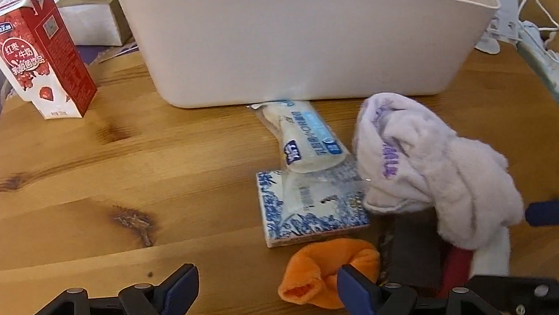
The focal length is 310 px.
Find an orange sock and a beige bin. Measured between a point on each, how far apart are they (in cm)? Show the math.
Orange sock: pixel (325, 276), depth ≈ 17.4 cm
Beige bin: pixel (302, 43), depth ≈ 18.7 cm
Difference in the image plane ≈ 14.9 cm
Depth difference = 18.7 − 17.4 = 1.3 cm
Total distance = √(difference in the image plane² + depth difference²) = √(14.9² + 1.3²) = 15.0 cm
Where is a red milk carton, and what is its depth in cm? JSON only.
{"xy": [40, 56], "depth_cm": 17.3}
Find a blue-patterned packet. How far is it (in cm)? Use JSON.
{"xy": [311, 206], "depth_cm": 18.4}
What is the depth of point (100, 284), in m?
0.178
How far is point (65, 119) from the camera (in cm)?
24.3
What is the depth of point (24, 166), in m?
0.217
